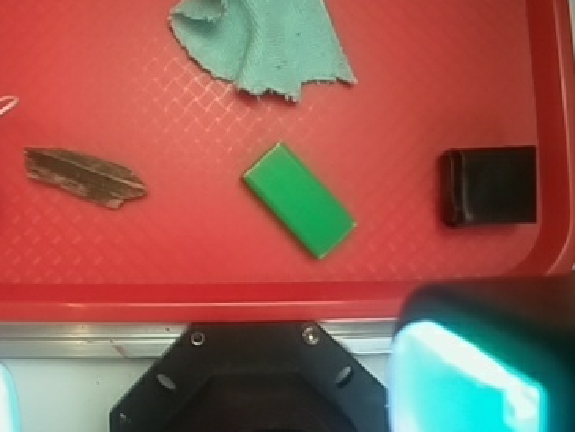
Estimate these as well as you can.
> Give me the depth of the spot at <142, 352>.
28.1 cm or so.
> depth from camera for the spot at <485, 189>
Looks like 29.4 cm.
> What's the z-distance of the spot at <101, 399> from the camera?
About 27.9 cm from the camera.
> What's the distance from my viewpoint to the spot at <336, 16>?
I'd estimate 29.5 cm.
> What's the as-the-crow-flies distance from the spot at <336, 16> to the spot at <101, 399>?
Approximately 25.2 cm.
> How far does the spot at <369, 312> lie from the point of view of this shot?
Maybe 28.9 cm.
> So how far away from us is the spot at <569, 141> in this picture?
I'd estimate 30.3 cm.
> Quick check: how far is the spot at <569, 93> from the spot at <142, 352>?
Somewhere around 27.8 cm.
